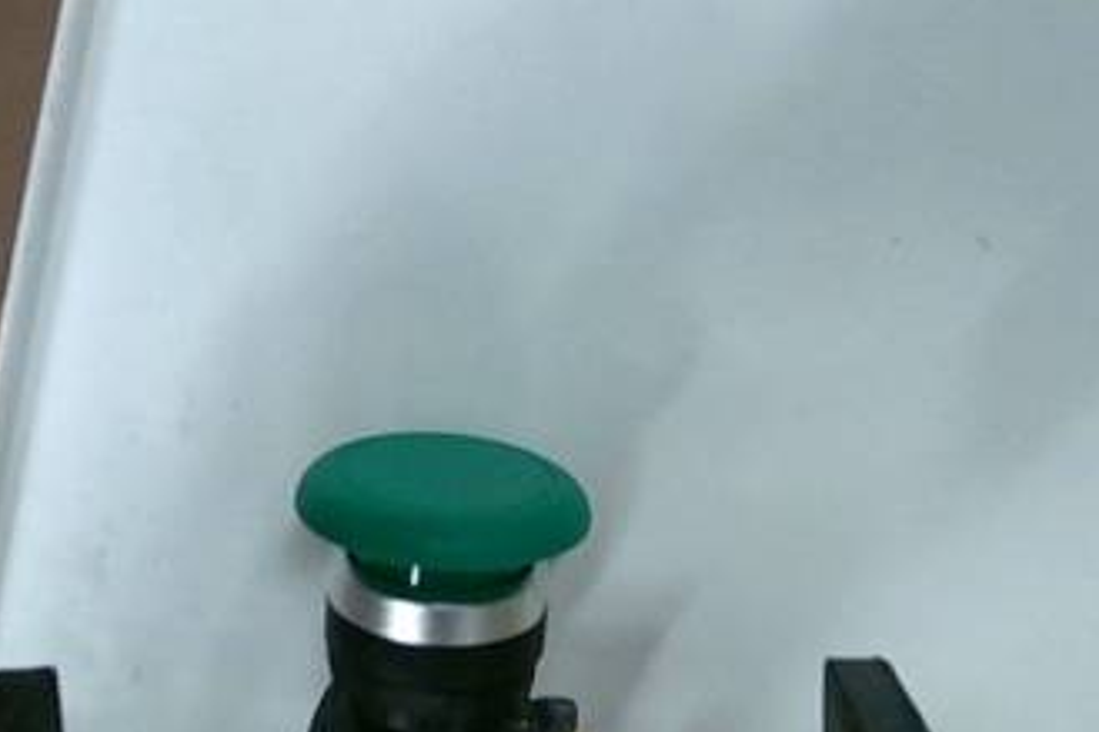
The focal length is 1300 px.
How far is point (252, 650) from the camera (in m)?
0.20
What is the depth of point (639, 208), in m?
0.19
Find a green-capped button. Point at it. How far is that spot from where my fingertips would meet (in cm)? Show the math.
Where the fingertips would meet: at (443, 686), depth: about 16.4 cm
Green-capped button: at (442, 513), depth: about 16.1 cm
Forward = object depth - fingertip depth = 16.1 - 16.4 = -0.3 cm
Right of the fingertips: about 0.0 cm
Down from the fingertips: about -2.3 cm
Distance = sqrt(forward^2 + right^2 + down^2) = sqrt((-0.3)^2 + 0.0^2 + (-2.3)^2) = 2.3 cm
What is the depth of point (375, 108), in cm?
19.0
